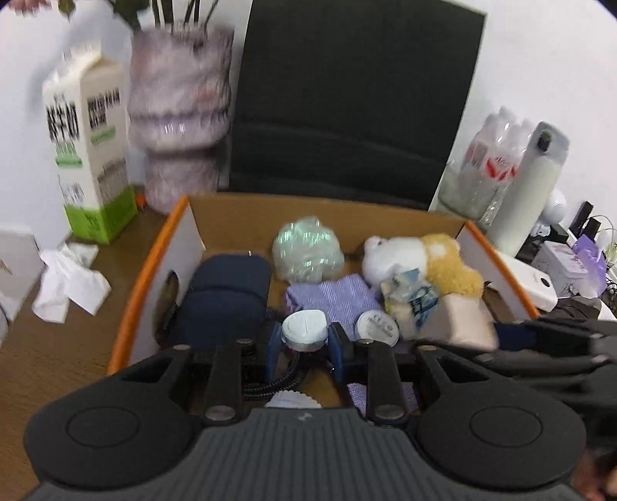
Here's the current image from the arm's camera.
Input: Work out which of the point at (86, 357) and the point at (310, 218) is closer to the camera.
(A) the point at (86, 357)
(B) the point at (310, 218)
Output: (A) the point at (86, 357)
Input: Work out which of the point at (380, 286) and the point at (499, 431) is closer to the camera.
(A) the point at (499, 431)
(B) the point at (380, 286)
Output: (A) the point at (499, 431)
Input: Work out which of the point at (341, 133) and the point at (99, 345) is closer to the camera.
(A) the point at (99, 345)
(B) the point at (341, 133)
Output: (A) the point at (99, 345)
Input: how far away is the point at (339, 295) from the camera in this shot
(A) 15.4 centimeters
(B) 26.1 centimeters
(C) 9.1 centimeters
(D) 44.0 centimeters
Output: (B) 26.1 centimeters
